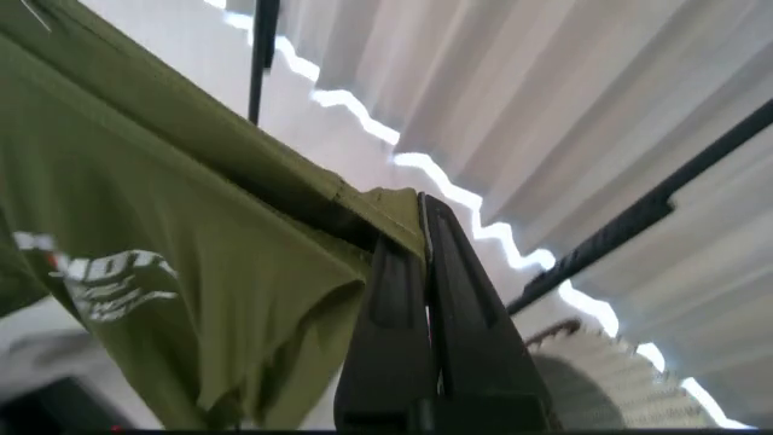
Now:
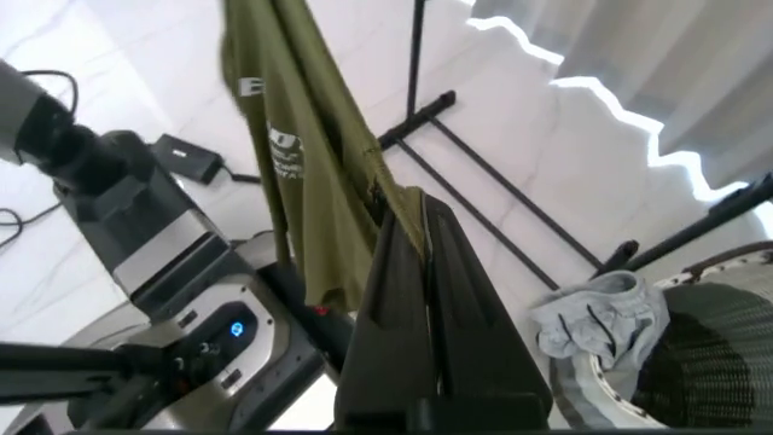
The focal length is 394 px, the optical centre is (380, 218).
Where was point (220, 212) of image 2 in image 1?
out of view
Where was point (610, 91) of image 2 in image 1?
[440, 167]
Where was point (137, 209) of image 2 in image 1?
out of view
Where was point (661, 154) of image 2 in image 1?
[482, 226]
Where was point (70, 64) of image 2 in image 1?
out of view
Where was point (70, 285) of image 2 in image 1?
out of view
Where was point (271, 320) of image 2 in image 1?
out of view
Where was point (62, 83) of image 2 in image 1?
out of view
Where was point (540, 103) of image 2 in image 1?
[380, 177]
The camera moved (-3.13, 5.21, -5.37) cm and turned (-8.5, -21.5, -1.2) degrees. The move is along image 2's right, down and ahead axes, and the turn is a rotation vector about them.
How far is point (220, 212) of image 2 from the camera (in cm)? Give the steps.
Same point in image 1: out of view, so can't triangulate
Depth by eye ≈ 111.8 cm
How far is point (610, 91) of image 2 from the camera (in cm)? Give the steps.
Same point in image 1: (440, 167)
Lens distortion: small
Corrected for the turn = (440, 167) rotated by (8.5, 21.5, 1.2) degrees = (617, 96)
Parallax in x = 617 − 610 = 7 px, too small to triangulate
Depth by eye ≈ 131.7 cm
